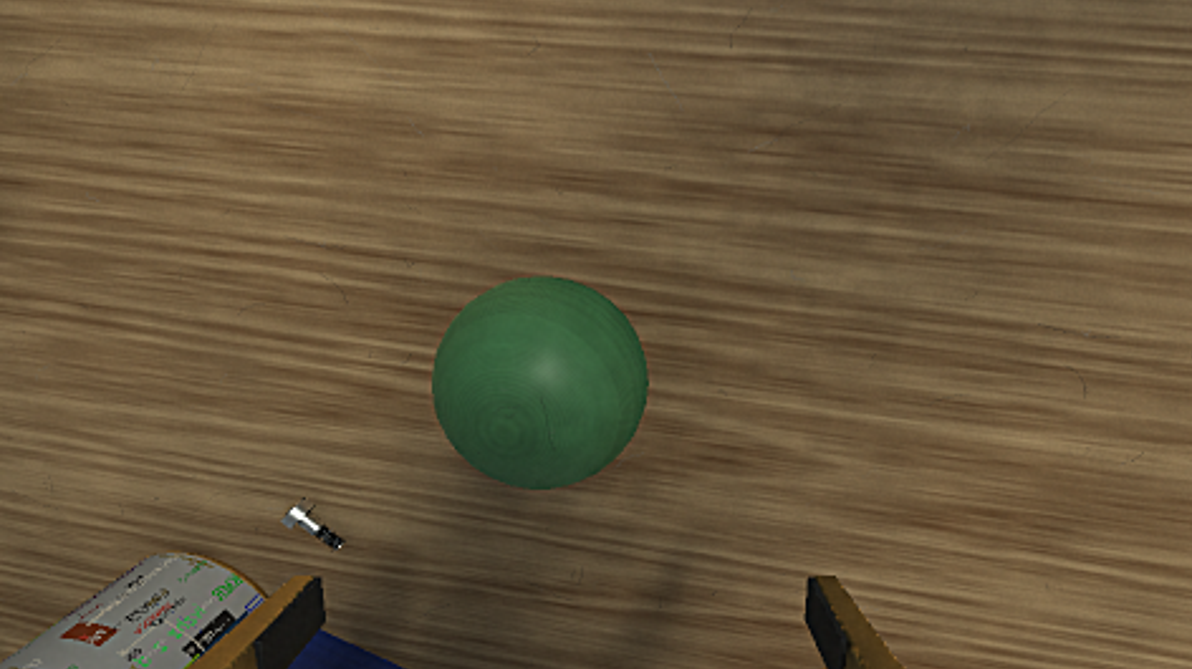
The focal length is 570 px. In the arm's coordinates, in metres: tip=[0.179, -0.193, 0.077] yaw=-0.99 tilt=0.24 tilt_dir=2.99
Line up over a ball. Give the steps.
Ball: pixel (539, 382)
Going straight down, the gripper lands at: (629, 425)
Offset right in the picture ~ -0.012 m
Offset up in the picture ~ 0.039 m
Picture right, in the arm's axes = (cos(yaw), sin(yaw)) = (cos(-0.99), sin(-0.99)) = (0.549, -0.836)
Picture up, in the arm's axes = (-sin(yaw), cos(yaw)) = (0.836, 0.549)
Move = offset right * picture right + offset up * picture up = -0.012 * (0.549, -0.836) + 0.039 * (0.836, 0.549) = (0.026, 0.031) m
New position = tip + move = (0.179, -0.193) + (0.026, 0.031) = (0.205, -0.162) m
Length of the move = sqrt(0.026**2 + 0.031**2) = 0.040 m
Already lined up (within 0.02 m)? 0.040 >= 0.02, so no
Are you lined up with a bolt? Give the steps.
Bolt: pixel (311, 523)
Going straight down, the gripper lands at: (629, 425)
Offset right in the picture ~ -0.119 m
Offset up in the picture ~ -0.049 m
Picture right, in the arm's axes = (cos(yaw), sin(yaw)) = (cos(-0.99), sin(-0.99)) = (0.549, -0.836)
Picture up, in the arm's axes = (-sin(yaw), cos(yaw)) = (0.836, 0.549)
Move = offset right * picture right + offset up * picture up = -0.119 * (0.549, -0.836) + (-0.049) * (0.836, 0.549) = (-0.106, 0.073) m
New position = tip + move = (0.179, -0.193) + (-0.106, 0.073) = (0.073, -0.120) m
Length of the move = sqrt((-0.106)**2 + 0.073**2) = 0.129 m
Lined up (within 0.02 m)? 0.129 >= 0.02, so no
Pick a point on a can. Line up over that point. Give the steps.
Can: pixel (114, 660)
Going straight down, the gripper lands at: (629, 425)
Offset right in the picture ~ -0.168 m
Offset up in the picture ~ -0.079 m
Picture right, in the arm's axes = (cos(yaw), sin(yaw)) = (cos(-0.99), sin(-0.99)) = (0.549, -0.836)
Picture up, in the arm's axes = (-sin(yaw), cos(yaw)) = (0.836, 0.549)
Move = offset right * picture right + offset up * picture up = -0.168 * (0.549, -0.836) + (-0.079) * (0.836, 0.549) = (-0.158, 0.097) m
New position = tip + move = (0.179, -0.193) + (-0.158, 0.097) = (0.021, -0.096) m
Length of the move = sqrt((-0.158)**2 + 0.097**2) = 0.185 m
Already lined up (within 0.02 m)? 0.185 >= 0.02, so no
